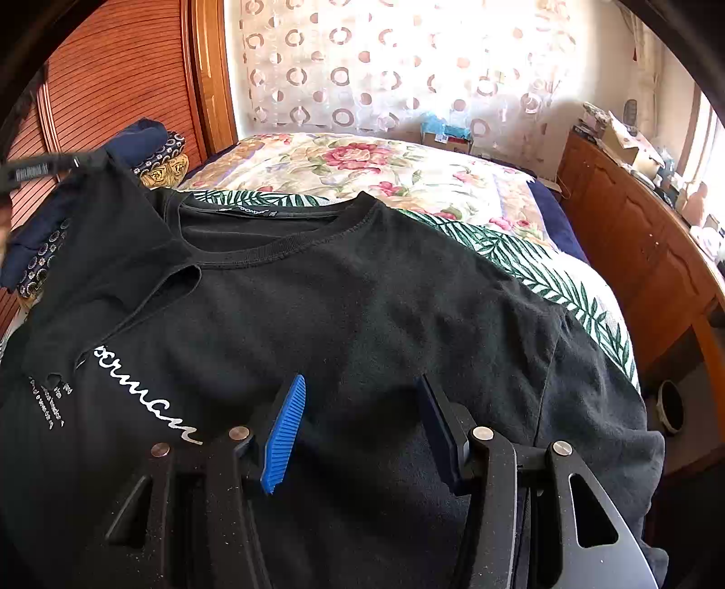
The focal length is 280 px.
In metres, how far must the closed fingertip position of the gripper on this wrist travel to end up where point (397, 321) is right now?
0.035

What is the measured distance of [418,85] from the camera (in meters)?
1.289

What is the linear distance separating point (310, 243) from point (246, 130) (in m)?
2.192

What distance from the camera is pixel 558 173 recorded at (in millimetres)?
1404

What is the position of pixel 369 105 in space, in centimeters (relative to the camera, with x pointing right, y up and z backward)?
(3.8, 128.4, -145.4)

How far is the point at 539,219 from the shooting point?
29.10 inches

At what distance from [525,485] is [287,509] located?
94 mm

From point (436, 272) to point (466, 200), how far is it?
28.14 inches

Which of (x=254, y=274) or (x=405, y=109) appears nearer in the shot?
(x=254, y=274)

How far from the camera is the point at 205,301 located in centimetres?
15.5

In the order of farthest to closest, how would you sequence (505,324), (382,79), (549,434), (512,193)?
(382,79), (512,193), (505,324), (549,434)

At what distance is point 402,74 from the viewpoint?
1.251 meters

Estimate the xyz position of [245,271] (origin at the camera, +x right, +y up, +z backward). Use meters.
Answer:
(-0.075, 0.024, -0.168)

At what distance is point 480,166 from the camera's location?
0.974 m

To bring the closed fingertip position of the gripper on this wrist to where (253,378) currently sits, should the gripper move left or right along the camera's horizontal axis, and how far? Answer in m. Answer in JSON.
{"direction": "left", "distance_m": 0.055}

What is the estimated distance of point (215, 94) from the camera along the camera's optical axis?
133.6 cm

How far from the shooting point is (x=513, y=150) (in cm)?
140.7

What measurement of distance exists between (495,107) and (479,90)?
143 mm

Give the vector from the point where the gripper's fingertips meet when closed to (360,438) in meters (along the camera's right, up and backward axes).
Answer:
(-0.003, -0.018, 0.018)

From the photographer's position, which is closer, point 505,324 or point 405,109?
point 505,324

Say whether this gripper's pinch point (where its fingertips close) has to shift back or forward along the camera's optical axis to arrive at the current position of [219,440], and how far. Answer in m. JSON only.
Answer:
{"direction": "back", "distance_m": 0.061}

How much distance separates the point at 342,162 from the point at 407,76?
1004mm

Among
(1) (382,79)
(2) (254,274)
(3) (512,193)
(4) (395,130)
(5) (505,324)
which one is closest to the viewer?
(5) (505,324)

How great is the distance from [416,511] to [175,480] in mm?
92

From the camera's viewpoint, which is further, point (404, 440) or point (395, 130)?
point (395, 130)

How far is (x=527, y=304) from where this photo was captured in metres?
0.148

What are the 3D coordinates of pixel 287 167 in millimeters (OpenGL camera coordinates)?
(-262, 485, -866)
